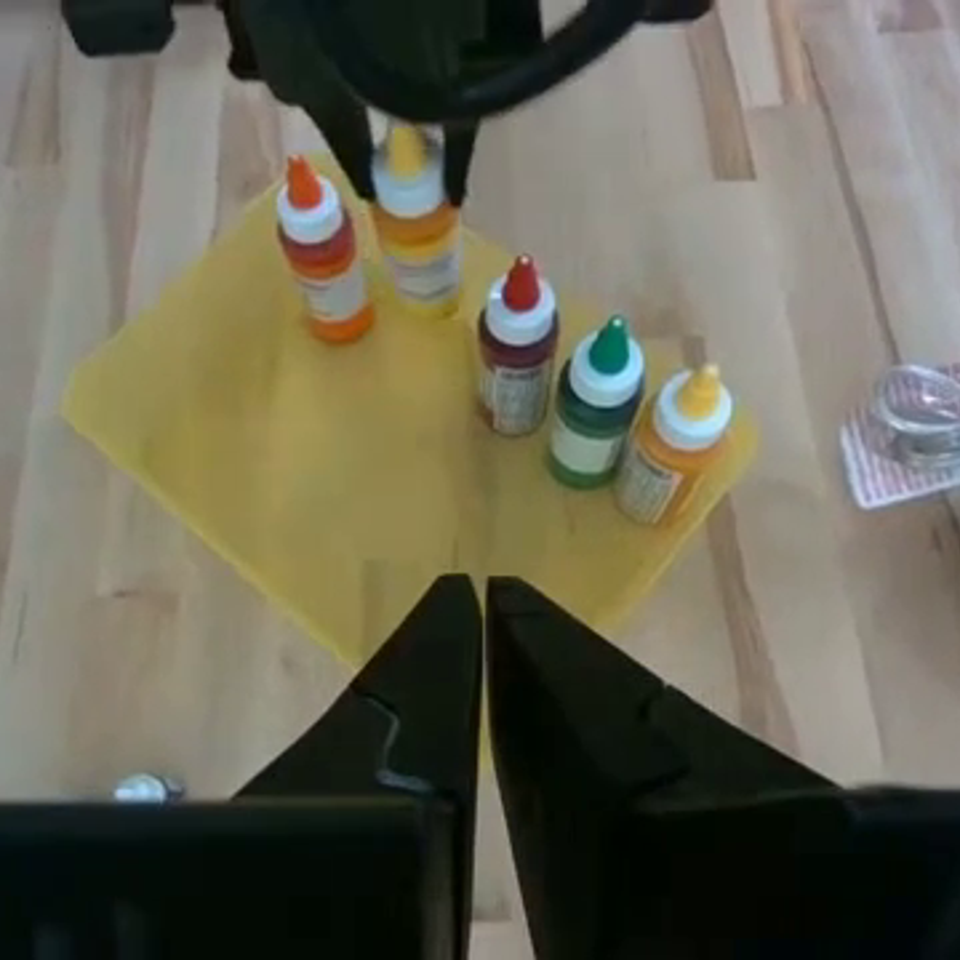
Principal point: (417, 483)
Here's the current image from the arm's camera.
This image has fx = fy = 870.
Operator: What is the camera-relative position of the small food coloring bottle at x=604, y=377, in millimeters, with the axes x right, y down, z forward?
Robot: (74, -37, 332)
